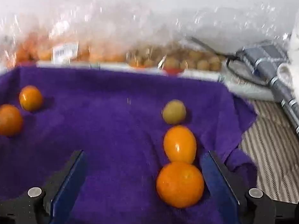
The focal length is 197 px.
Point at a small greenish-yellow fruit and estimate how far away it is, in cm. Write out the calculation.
Pixel: (173, 111)
Endpoints: (164, 119), (184, 106)
Apparent size = sqrt((184 - 164)^2 + (119 - 106)^2) = 24 px
Physical size ≈ 2.7 cm
Depth = focal length * physical size / apparent size = 197 * 2.7 / 24 = 22.2 cm
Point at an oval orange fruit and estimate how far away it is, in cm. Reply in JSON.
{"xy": [179, 144], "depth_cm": 17.2}
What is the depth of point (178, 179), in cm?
14.1
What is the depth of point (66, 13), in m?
0.33
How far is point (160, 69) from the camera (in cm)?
27.1
